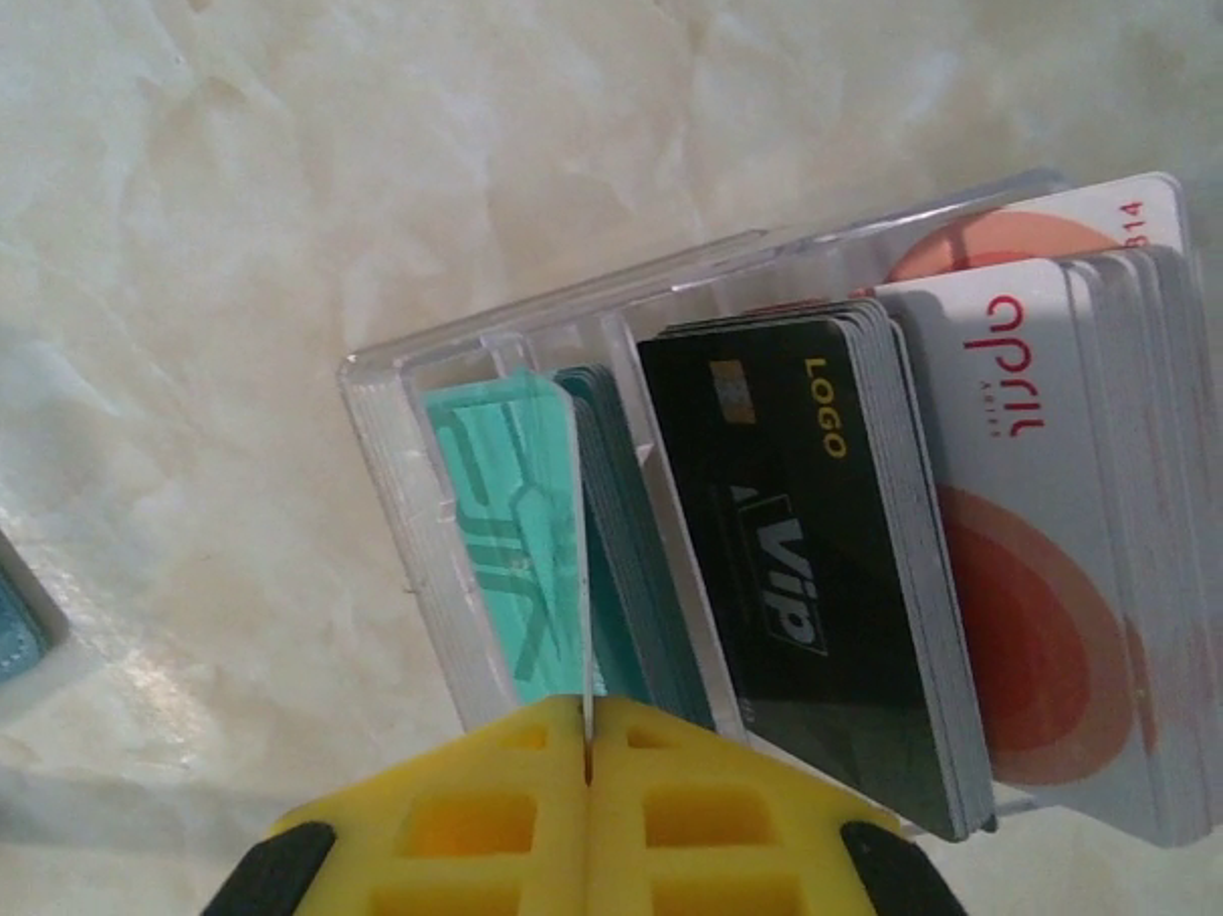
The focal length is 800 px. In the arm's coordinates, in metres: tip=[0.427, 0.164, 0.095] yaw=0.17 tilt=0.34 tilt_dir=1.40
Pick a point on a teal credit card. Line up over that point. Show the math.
Teal credit card: at (513, 533)
Going straight down, the gripper lands at: (550, 613)
Error right in the image: about -0.006 m
Error up in the image: about 0.013 m
Image right, in the arm's axes = (cos(yaw), sin(yaw)) = (cos(0.17), sin(0.17)) = (0.986, 0.169)
Image up, in the arm's axes = (-sin(yaw), cos(yaw)) = (-0.169, 0.986)
Move = error right * image right + error up * image up = -0.006 * (0.986, 0.169) + 0.013 * (-0.169, 0.986) = (-0.008, 0.012) m
Goal = tip + move = (0.427, 0.164) + (-0.008, 0.012) = (0.419, 0.176) m
Distance to move = sqrt((-0.008)^2 + 0.012^2) = 0.014 m
Lined up before moving (within 0.02 m)? 0.014 < 0.02, so yes
